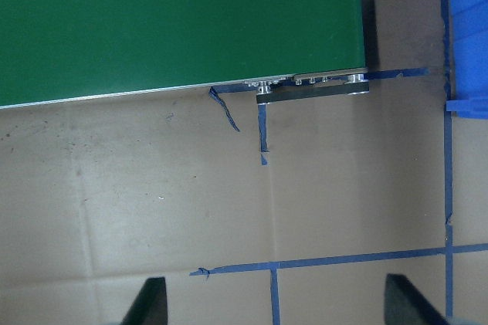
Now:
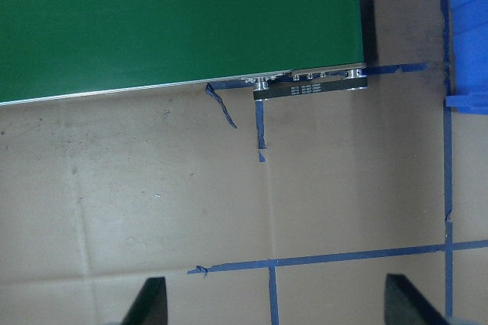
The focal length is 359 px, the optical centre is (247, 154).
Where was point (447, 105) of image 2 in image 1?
[447, 109]
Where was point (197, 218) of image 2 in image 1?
[199, 220]
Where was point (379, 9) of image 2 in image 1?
[380, 15]
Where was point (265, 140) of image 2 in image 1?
[267, 143]
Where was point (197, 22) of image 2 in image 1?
[201, 27]
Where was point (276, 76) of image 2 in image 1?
[279, 81]
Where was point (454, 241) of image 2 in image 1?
[454, 244]
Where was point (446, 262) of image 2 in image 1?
[447, 266]
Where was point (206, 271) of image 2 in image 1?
[208, 273]
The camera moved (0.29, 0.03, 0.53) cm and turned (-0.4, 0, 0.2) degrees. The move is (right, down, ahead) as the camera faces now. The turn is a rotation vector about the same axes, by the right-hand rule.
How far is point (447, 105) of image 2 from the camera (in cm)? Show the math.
Match in image 1: (447, 109)
Lens distortion: small
Without the rotation = (447, 109) rotated by (0.4, 0, -0.2) degrees = (447, 106)
Shift in y = 106 - 105 = 1 px, too small to triangulate
Estimated depth ~ 44.1 cm
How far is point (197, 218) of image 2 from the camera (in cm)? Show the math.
Match in image 1: (199, 220)
Lens distortion: small
Without the rotation = (199, 220) rotated by (0.4, 0, -0.2) degrees = (199, 218)
Shift in x = 199 - 197 = 2 px, too small to triangulate
Estimated depth ~ 47.1 cm
